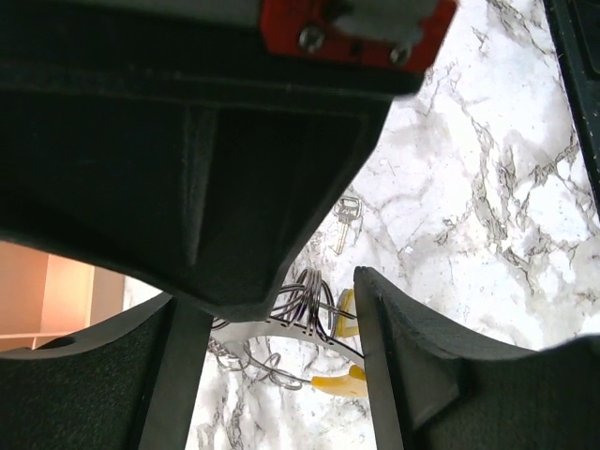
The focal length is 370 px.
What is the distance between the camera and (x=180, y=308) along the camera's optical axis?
0.103 m

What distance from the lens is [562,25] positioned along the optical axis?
0.334m

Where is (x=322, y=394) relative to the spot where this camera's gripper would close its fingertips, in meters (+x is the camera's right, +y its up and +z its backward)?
(0.022, -0.114, -0.145)

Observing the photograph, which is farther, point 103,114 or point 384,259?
point 384,259

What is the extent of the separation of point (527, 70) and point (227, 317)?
36.1 centimetres

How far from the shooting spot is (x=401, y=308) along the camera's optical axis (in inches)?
3.82

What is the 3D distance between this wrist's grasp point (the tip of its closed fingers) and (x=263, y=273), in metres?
0.060

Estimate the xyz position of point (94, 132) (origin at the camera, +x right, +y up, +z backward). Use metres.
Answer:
(-0.031, 0.015, -0.054)

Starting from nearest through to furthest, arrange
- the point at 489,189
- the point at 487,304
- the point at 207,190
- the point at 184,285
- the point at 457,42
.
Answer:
the point at 207,190 < the point at 184,285 < the point at 487,304 < the point at 489,189 < the point at 457,42

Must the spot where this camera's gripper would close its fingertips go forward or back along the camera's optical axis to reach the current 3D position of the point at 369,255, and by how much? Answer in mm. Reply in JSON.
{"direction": "forward", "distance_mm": 165}

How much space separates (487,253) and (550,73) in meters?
0.176

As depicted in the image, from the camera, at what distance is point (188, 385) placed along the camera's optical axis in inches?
4.32

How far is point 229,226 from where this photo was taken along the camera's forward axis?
2.94 inches

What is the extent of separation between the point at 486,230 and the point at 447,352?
0.271m

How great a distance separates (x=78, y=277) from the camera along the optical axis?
0.329m

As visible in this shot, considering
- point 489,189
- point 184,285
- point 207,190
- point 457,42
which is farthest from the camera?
point 457,42

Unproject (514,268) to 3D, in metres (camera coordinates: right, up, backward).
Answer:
(0.169, -0.031, -0.293)

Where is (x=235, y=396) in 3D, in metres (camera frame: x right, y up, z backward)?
(-0.057, -0.139, -0.305)

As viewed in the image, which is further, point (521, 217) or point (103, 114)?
point (521, 217)

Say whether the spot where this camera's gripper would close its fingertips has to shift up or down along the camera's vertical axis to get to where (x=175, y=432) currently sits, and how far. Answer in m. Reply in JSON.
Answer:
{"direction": "down", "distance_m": 0.037}

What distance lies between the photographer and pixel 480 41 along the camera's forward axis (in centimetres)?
34.4

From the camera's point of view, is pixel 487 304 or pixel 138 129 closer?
pixel 138 129

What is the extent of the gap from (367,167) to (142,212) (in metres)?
0.285

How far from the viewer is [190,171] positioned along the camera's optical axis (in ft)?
0.205

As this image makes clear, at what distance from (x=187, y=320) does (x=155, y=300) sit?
0.011 m

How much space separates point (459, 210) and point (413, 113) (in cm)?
9.9

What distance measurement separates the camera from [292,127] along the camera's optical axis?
2.37 inches
